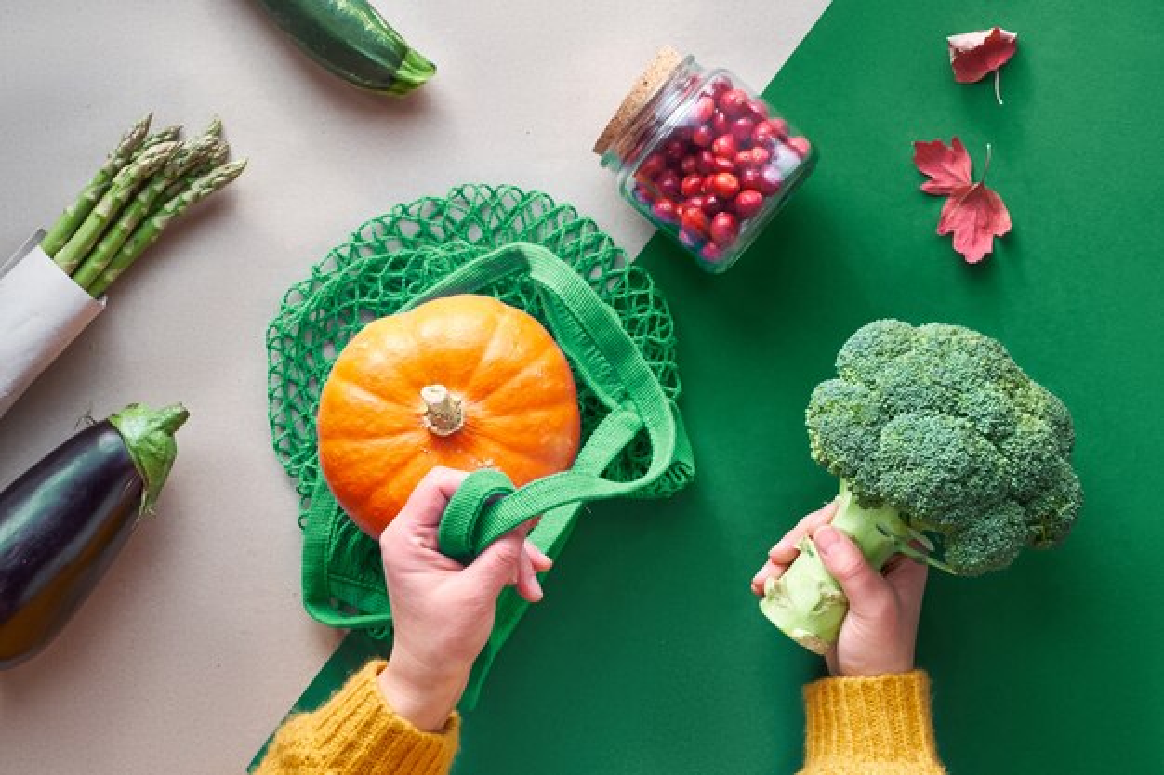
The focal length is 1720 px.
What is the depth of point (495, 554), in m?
1.13
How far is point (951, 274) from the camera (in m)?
1.31
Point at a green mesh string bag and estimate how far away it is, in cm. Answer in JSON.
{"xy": [519, 277], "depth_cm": 130.7}
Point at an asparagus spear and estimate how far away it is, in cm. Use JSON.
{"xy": [162, 222], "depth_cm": 131.1}
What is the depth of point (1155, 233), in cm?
129.7
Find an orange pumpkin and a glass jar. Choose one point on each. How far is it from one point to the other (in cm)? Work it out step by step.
Orange pumpkin: pixel (443, 404), depth ≈ 117.0 cm
Glass jar: pixel (703, 157), depth ≈ 124.5 cm
Offset in the image plane ≈ 25.5 cm
Depth offset = 124.5 − 117.0 = 7.5 cm
Total distance = √(offset in the image plane² + depth offset²) = √(25.5² + 7.5²) = 26.6 cm
